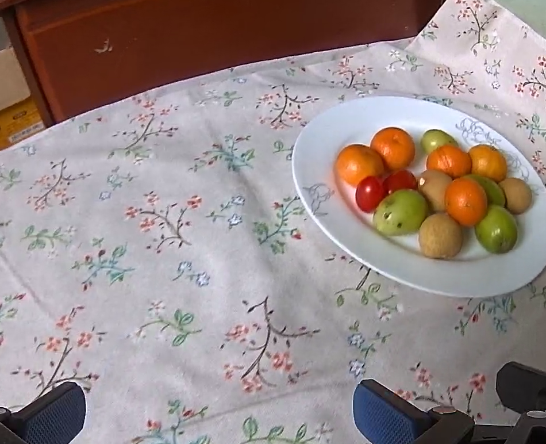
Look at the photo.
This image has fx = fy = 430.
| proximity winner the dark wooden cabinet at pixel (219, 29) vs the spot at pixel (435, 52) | The dark wooden cabinet at pixel (219, 29) |
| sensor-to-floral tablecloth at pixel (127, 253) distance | 27 cm |
